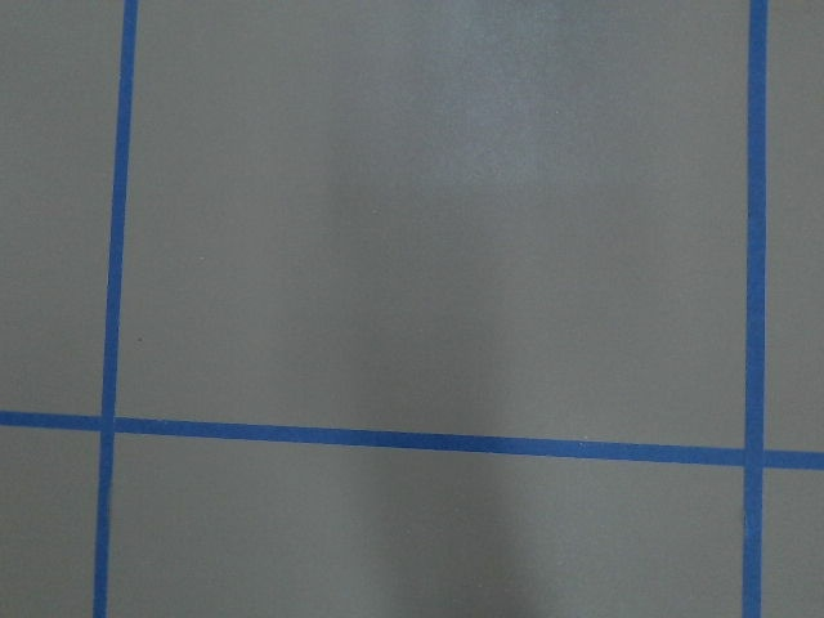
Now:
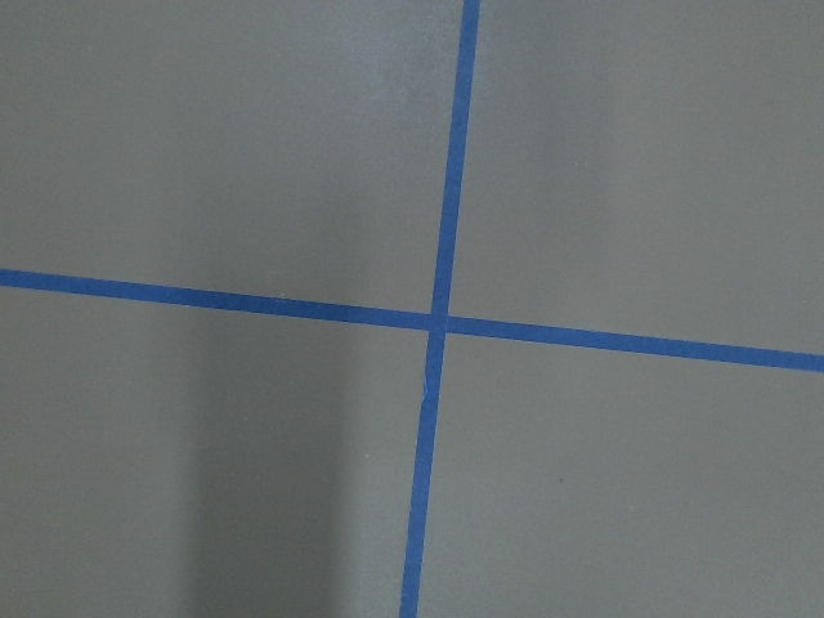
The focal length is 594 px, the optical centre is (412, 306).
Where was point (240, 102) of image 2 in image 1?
[522, 248]
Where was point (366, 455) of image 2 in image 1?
[685, 596]
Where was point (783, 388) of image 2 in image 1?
out of view
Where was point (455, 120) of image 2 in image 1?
[749, 245]
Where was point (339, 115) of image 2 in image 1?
[625, 251]
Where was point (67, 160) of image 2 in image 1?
[361, 318]
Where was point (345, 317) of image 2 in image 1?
[651, 456]
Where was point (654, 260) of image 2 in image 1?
out of view
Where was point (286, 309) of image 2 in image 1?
[589, 451]
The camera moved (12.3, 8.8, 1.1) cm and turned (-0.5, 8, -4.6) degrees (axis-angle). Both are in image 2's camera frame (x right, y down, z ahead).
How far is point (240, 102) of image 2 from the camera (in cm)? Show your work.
In image 1: (522, 248)
Lens distortion: small
With the camera's turn undone = (522, 248) rotated by (0.5, -8, 4.6) degrees = (442, 249)
Shift in x = 442 - 240 = 202 px
Pixels from centre = 442 - 412 = 30 px
Depth = (focal length × move right - pixels from centre × move ahead) / shift = (594 × 12.3 - 30 × 1.1) / 202 = (7306.2 - 33) / 202 = 7273.2 / 202 = 36.0 cm
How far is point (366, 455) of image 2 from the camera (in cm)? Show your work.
In image 1: (685, 596)
Lens distortion: small
With the camera's turn undone = (685, 596) rotated by (0.5, -8, 4.6) degrees = (567, 592)
Shift in x = 567 - 366 = 201 px
Pixels from centre = 567 - 412 = 155 px
Depth = (focal length × move right - pixels from centre × move ahead) / shift = (594 × 12.3 - 155 × 1.1) / 201 = (7306.2 - 170.5) / 201 = 7135.7 / 201 = 35.5 cm
